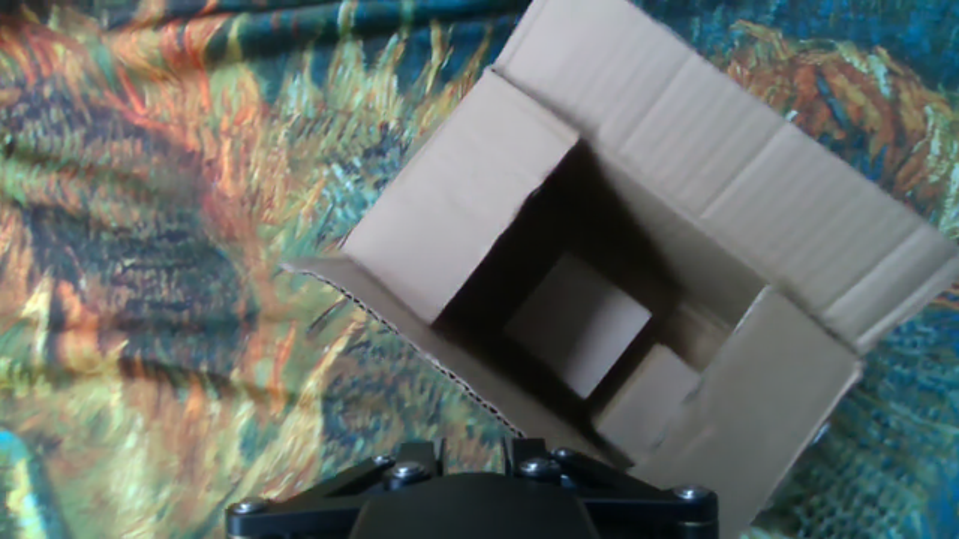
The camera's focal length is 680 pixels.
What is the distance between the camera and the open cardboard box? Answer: Maybe 42.6 cm.
